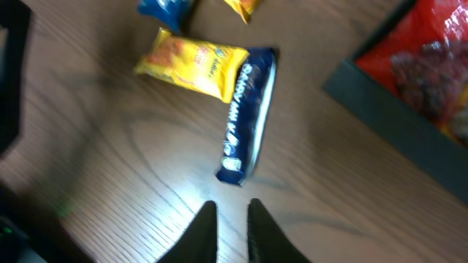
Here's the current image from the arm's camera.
> offset fingertips→the dark blue Cadbury packet located at (257, 70), gripper frame, all three axes
[A] 2.5 centimetres right, 2.6 centimetres down and 17.6 centimetres forward
[B] 2.5 centimetres left, 2.6 centimetres up and 17.6 centimetres forward
[C] 2.5 centimetres left, 2.6 centimetres down and 17.6 centimetres forward
[D] 2.5 centimetres right, 2.6 centimetres up and 17.6 centimetres forward
D
> Which horizontal and vertical shift centers the end effector on the yellow bag located at (197, 65)?
[A] 3.7 centimetres left and 3.0 centimetres down
[B] 3.7 centimetres right and 3.0 centimetres down
[C] 3.7 centimetres left and 3.0 centimetres up
[D] 3.7 centimetres right and 3.0 centimetres up
C
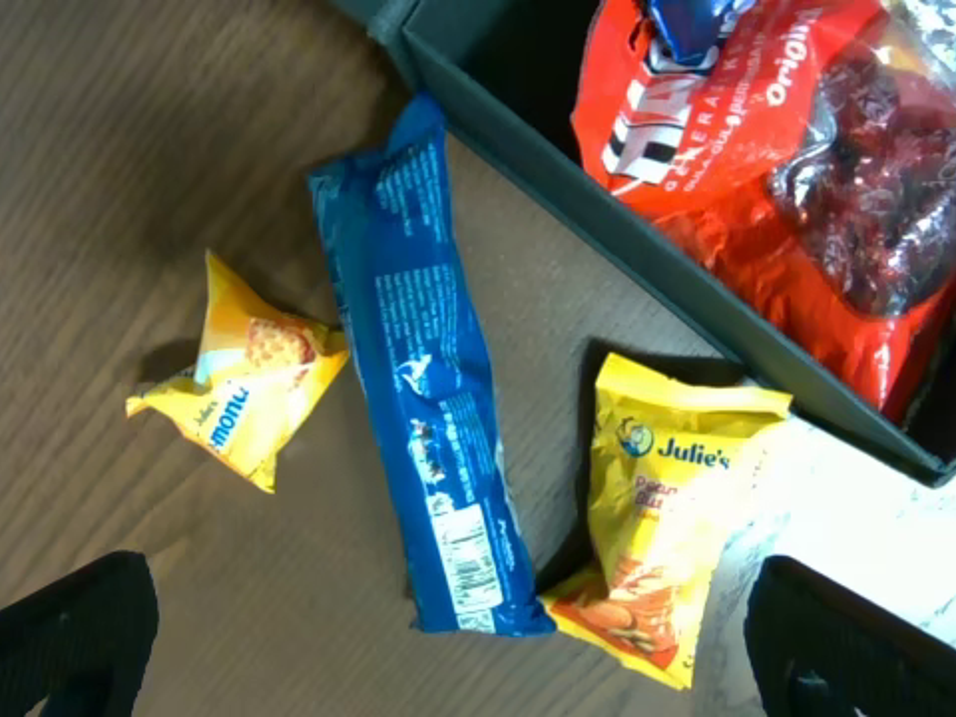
> offset fingertips→the dark blue Cadbury packet located at (381, 192), gripper frame, all three axes
[A] 2.0 centimetres left, 2.8 centimetres down and 14.3 centimetres forward
[B] 2.0 centimetres right, 2.8 centimetres down and 14.3 centimetres forward
[C] 2.0 centimetres right, 2.8 centimetres up and 14.3 centimetres forward
[D] 2.0 centimetres left, 2.8 centimetres up and 14.3 centimetres forward
D
